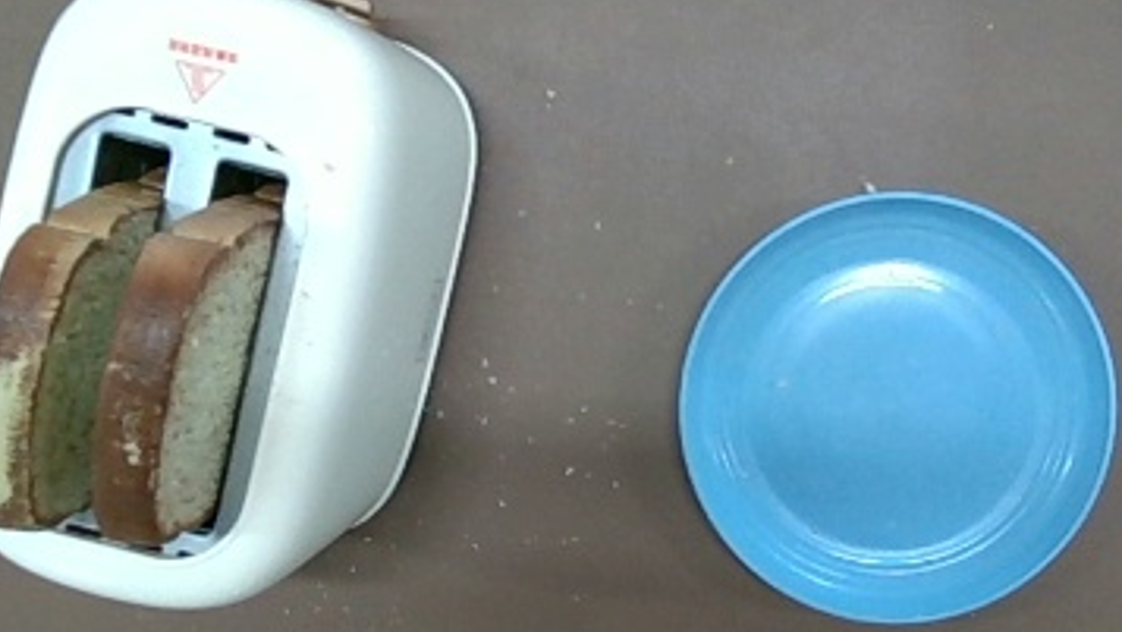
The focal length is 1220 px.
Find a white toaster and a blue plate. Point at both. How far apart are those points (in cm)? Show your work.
White toaster: pixel (234, 86), depth ≈ 41.1 cm
Blue plate: pixel (897, 410), depth ≈ 57.2 cm
Offset across the image ≈ 28.0 cm
Depth offset = 57.2 - 41.1 = 16.1 cm
Straight-line distance = sqrt(offset across the image^2 + depth offset^2) = sqrt(28.0^2 + 16.1^2) = 32.3 cm
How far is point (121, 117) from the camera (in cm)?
41.5
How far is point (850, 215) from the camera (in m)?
0.551
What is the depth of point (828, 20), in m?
0.567
